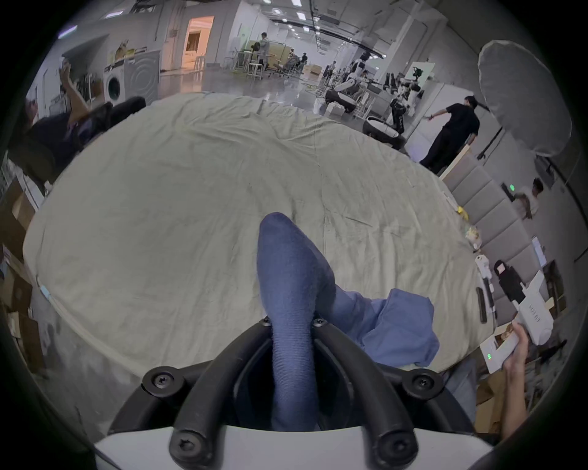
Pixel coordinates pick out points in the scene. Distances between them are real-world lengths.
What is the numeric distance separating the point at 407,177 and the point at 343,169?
0.438 m

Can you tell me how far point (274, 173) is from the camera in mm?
398

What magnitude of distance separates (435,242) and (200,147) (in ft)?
2.589

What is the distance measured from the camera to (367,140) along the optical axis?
2.643 ft

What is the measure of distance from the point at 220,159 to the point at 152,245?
25.8 cm

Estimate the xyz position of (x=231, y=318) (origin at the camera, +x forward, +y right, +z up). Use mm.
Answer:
(215, -86, -115)

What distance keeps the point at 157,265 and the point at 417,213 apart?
0.743 metres

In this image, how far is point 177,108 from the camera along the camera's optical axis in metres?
0.501

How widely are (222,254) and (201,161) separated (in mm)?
254

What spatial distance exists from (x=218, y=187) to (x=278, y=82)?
17.183 ft

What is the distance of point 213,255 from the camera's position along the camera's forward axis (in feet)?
0.835

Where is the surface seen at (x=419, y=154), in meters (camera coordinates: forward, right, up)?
(2.274, 2.153, 1.404)

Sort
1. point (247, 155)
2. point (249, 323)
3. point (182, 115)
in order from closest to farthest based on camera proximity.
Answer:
point (249, 323)
point (247, 155)
point (182, 115)

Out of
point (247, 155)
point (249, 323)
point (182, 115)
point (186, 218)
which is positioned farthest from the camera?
point (182, 115)

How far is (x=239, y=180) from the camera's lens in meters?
0.355

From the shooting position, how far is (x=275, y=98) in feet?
8.414

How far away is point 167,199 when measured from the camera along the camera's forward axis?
27.9cm

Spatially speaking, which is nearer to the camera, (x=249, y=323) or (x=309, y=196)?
(x=249, y=323)

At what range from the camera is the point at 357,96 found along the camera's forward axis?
10.041ft

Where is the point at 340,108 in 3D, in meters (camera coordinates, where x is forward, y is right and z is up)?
(2.613, 0.853, 2.378)

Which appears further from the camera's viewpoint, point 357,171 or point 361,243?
point 357,171

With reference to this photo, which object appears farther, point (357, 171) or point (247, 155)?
point (357, 171)

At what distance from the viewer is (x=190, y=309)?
20.3 cm
